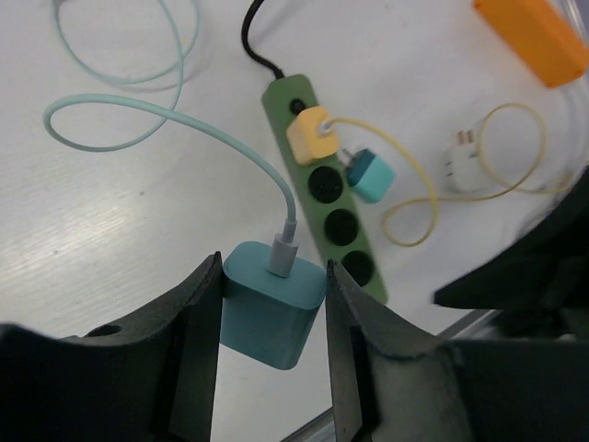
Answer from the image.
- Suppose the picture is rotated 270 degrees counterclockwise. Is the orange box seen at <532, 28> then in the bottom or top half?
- Bottom
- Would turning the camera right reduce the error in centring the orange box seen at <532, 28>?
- Yes
